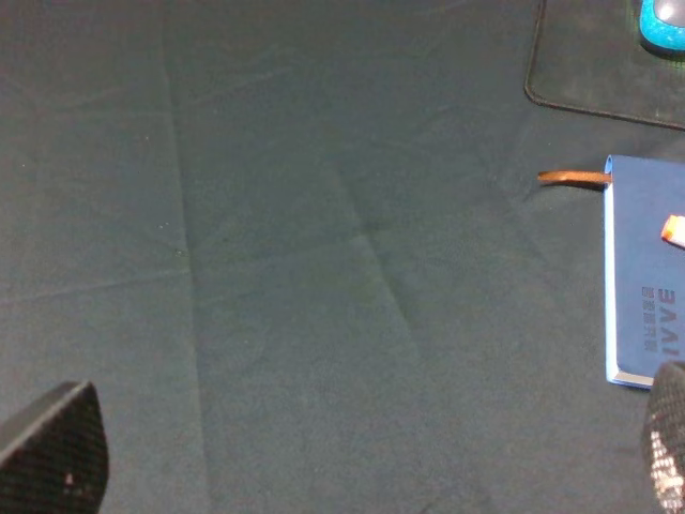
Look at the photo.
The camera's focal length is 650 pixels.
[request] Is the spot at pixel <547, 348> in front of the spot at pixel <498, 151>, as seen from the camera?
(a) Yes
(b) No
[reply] a
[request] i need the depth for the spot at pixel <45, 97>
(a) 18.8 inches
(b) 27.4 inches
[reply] a
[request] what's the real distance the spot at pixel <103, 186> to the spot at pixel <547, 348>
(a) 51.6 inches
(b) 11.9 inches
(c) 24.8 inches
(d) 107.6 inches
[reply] b
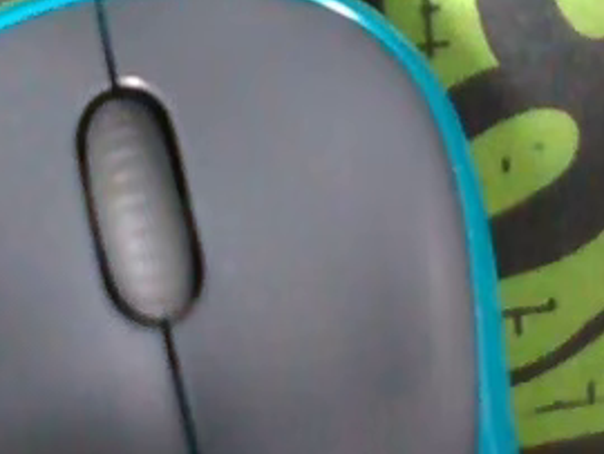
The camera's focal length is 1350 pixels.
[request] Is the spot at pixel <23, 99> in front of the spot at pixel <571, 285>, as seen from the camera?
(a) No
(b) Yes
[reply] b
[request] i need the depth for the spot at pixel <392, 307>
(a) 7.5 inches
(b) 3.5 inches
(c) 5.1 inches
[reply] c
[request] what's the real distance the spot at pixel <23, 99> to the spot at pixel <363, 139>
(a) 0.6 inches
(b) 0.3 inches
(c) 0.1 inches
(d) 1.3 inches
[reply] d
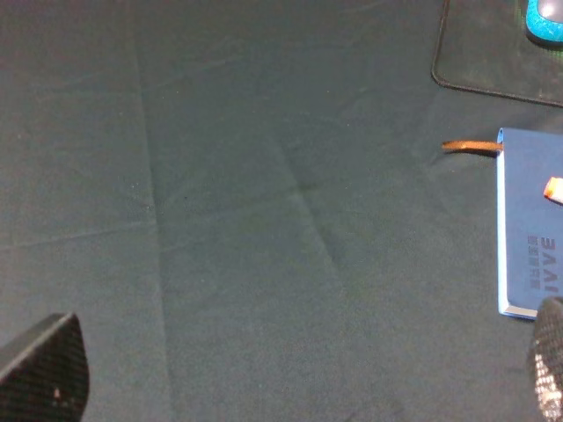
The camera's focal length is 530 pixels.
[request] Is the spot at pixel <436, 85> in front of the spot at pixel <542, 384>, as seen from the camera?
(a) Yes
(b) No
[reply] b
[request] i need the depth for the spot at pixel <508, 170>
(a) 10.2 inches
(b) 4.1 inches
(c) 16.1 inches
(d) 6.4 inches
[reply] c
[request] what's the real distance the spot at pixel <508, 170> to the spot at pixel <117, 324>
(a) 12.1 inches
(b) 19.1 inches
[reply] a
